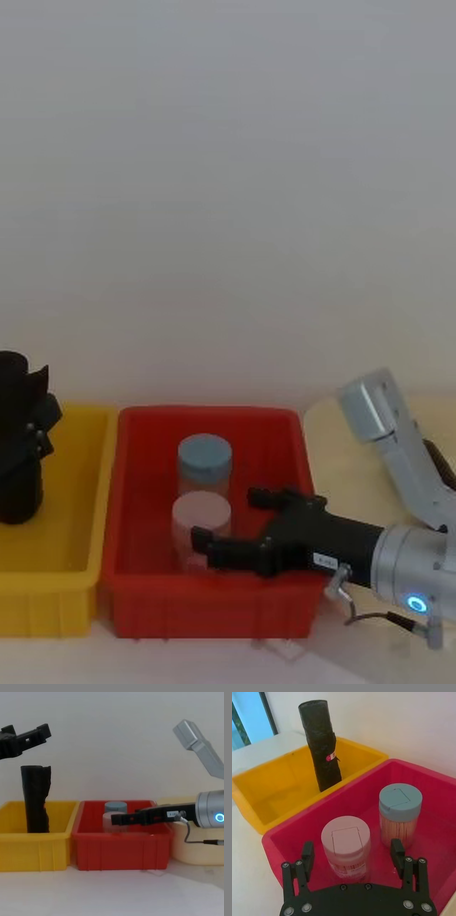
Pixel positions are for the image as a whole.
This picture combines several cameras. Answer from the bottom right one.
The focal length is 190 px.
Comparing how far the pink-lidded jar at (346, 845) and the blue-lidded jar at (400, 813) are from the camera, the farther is the blue-lidded jar.
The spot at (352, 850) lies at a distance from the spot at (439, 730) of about 10 inches.
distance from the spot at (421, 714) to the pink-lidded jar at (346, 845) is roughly 10 inches
